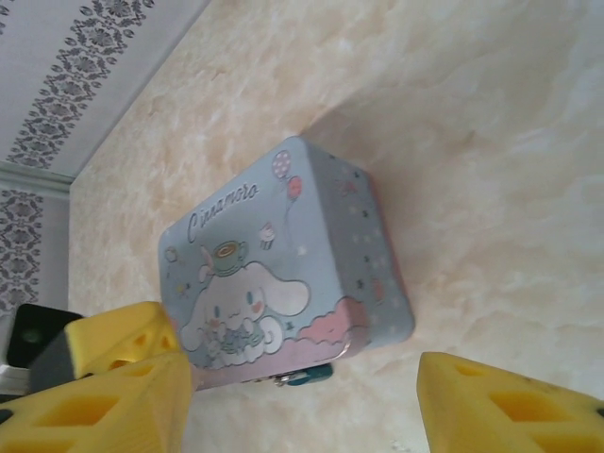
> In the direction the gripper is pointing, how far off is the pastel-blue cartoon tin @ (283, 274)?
Approx. 11.0cm.
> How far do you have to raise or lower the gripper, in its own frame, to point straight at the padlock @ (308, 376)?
12.6cm down.
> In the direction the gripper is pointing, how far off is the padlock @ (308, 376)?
Approx. 11.5cm.
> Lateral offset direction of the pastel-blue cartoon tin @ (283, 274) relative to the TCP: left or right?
Left.
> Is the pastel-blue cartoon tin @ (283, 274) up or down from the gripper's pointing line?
Down.
